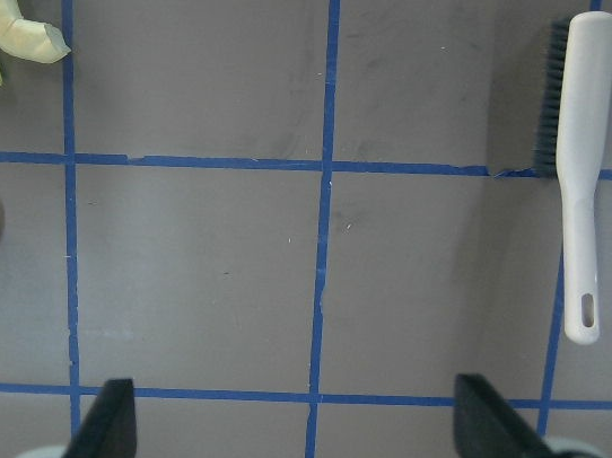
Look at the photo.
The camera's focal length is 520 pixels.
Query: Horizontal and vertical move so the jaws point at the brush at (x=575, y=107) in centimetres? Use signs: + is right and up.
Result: [25.3, 10.6]
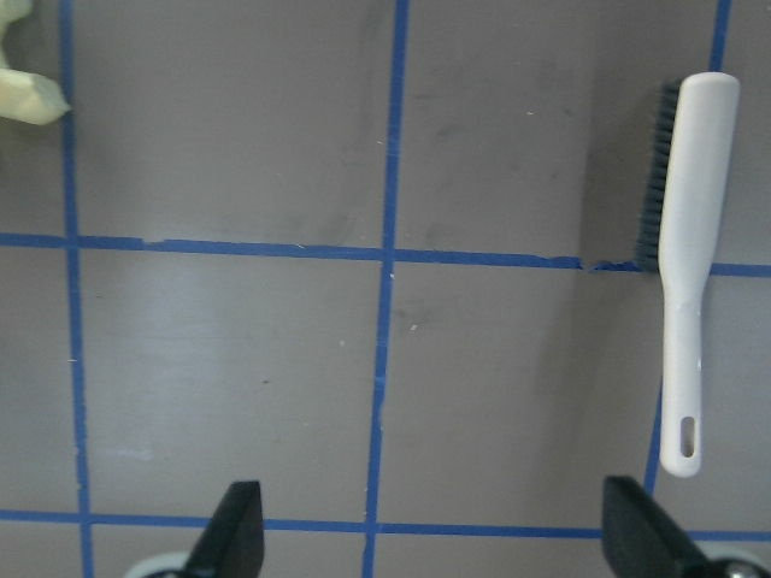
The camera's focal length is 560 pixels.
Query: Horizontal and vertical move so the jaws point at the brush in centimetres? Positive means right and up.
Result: [19.3, 15.3]
